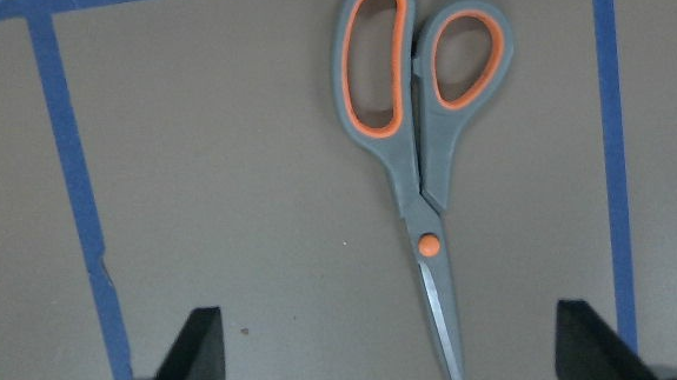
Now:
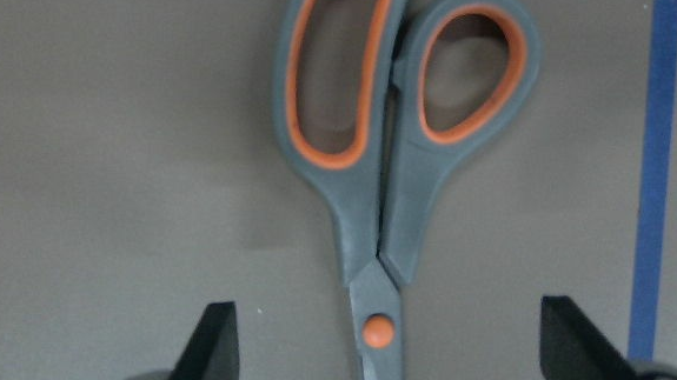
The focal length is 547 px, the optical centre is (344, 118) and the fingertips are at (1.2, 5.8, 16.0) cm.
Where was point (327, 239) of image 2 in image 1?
[384, 186]
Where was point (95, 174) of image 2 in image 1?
[219, 165]
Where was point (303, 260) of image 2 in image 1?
[369, 203]
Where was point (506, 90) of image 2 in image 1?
[494, 64]
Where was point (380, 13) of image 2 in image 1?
[399, 28]
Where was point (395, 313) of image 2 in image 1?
[438, 231]
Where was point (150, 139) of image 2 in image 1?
[252, 136]
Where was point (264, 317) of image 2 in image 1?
[348, 247]
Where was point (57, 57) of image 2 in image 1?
[185, 90]
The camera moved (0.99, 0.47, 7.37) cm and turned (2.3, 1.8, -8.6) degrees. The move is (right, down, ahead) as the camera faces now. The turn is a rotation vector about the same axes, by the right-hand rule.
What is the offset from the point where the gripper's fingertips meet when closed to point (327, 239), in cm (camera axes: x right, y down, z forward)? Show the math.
Same point in image 1: (384, 186)
Lens distortion: small
With the camera's turn undone = (384, 186) rotated by (-2.3, -1.8, 8.6) degrees = (355, 212)
Shift in x = 355 - 327 = 28 px
Pixels from centre = 355 - 344 = 11 px
Depth = (focal length * move right - pixels from centre * move ahead) / shift = (547 * 0.99 - 11 * 7.37) / 28 = (541.53 - 81.07) / 28 = 460.46 / 28 = 16.4 cm
Right of the camera = (x - centre x) * depth / focal length = (327 - 344) * 16.4 / 547 = -0.5 cm
Down from the camera = (y - centre y) * depth / focal length = (239 - 118) * 16.4 / 547 = 3.6 cm
Offset = (right, down, depth) - fingertips = (-0.5, 3.6, 16.4) - (1.2, 5.8, 16.0) = (-1.7, -2.2, 0.4) cm
Would the fingertips close on that exact spot? no
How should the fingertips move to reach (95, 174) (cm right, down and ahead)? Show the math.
Same point in image 1: (219, 165)
Lens distortion: small
With the camera's turn undone = (219, 165) rotated by (-2.3, -1.8, 8.6) degrees = (193, 167)
Shift in x = 193 - 95 = 98 px
Pixels from centre = 193 - 344 = -151 px
Depth = (focal length * move right - pixels from centre * move ahead) / shift = (547 * 0.99 - (-151) * 7.37) / 98 = (541.53 - (-1112.87)) / 98 = 1654.4 / 98 = 16.9 cm
Right of the camera = (x - centre x) * depth / focal length = (95 - 344) * 16.9 / 547 = -7.7 cm
Down from the camera = (y - centre y) * depth / focal length = (174 - 118) * 16.9 / 547 = 1.7 cm
Offset = (right, down, depth) - fingertips = (-7.7, 1.7, 16.9) - (1.2, 5.8, 16.0) = (-8.9, -4.1, 0.9) cm
Would the fingertips close on that exact spot? no
